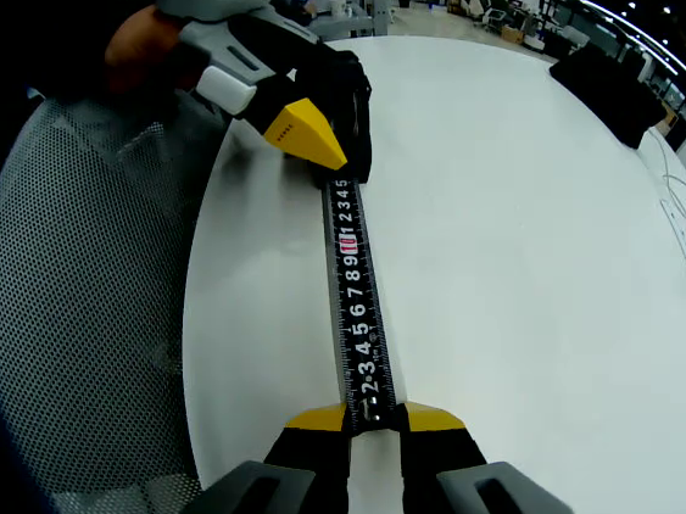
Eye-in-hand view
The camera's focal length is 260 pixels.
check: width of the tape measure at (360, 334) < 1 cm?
no
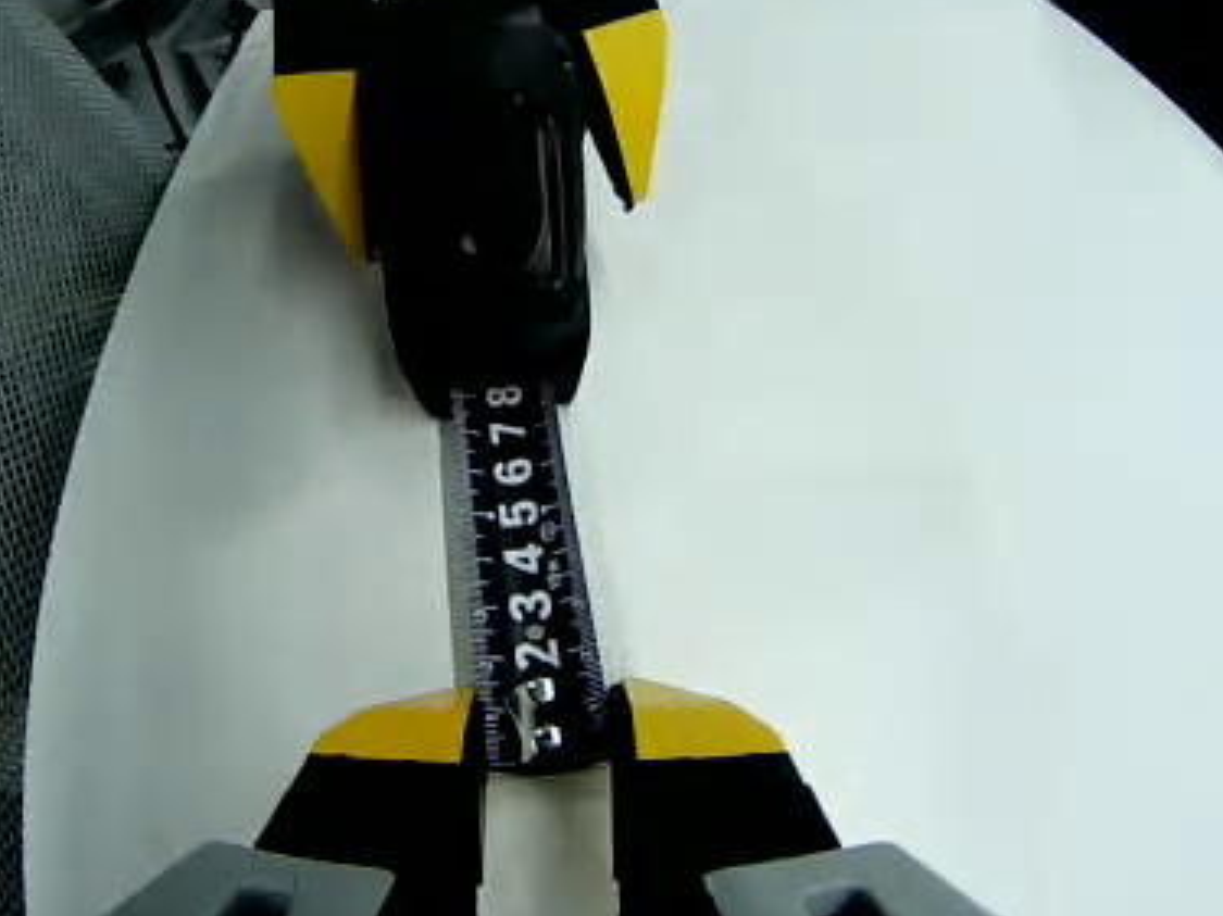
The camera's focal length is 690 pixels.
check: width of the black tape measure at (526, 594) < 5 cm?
yes
